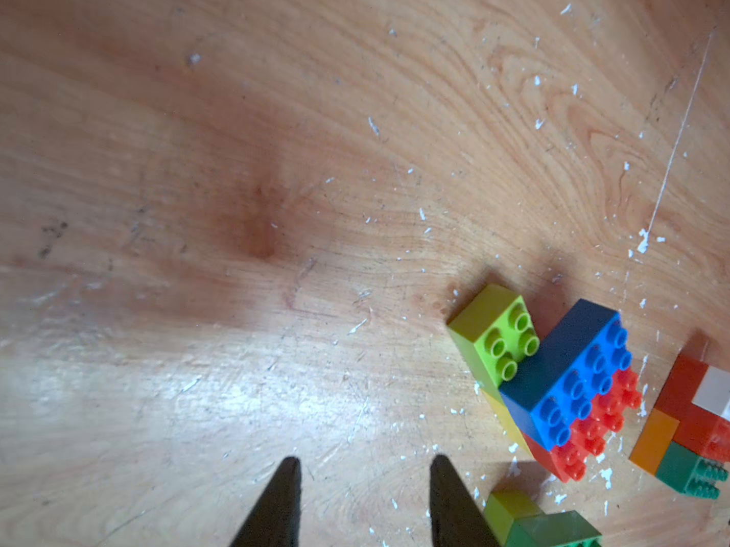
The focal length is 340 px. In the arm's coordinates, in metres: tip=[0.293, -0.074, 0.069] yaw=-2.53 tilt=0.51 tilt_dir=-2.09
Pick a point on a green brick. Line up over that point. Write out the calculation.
Green brick: at (691, 473)
Going straight down, the gripper lands at: (304, 379)
Error right in the image ≈ 0.287 m
Error up in the image ≈ -0.128 m
Image right, in the arm's axes = (cos(yaw), sin(yaw)) = (cos(-2.53), sin(-2.53)) = (-0.819, -0.574)
Image up, in the arm's axes = (-sin(yaw), cos(yaw)) = (0.574, -0.819)
Move = error right * image right + error up * image up = 0.287 * (-0.819, -0.574) + (-0.128) * (0.574, -0.819) = (-0.309, -0.060) m
Target = tip + move = (0.293, -0.074) + (-0.309, -0.060) = (-0.016, -0.134) m
Distance to move = sqrt((-0.309)^2 + (-0.060)^2) = 0.315 m
Lined up before moving (within 0.02 m)? 0.315 >= 0.02, so no
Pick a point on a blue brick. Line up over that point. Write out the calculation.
Blue brick: at (569, 371)
Going straight down, the gripper lands at: (304, 379)
Error right in the image ≈ 0.111 m
Error up in the image ≈ -0.004 m
Image right, in the arm's axes = (cos(yaw), sin(yaw)) = (cos(-2.53), sin(-2.53)) = (-0.819, -0.574)
Image up, in the arm's axes = (-sin(yaw), cos(yaw)) = (0.574, -0.819)
Move = error right * image right + error up * image up = 0.111 * (-0.819, -0.574) + (-0.004) * (0.574, -0.819) = (-0.093, -0.060) m
Target = tip + move = (0.293, -0.074) + (-0.093, -0.060) = (0.200, -0.134) m
Distance to move = sqrt((-0.093)^2 + (-0.060)^2) = 0.111 m
Lined up before moving (within 0.02 m)? 0.111 >= 0.02, so no
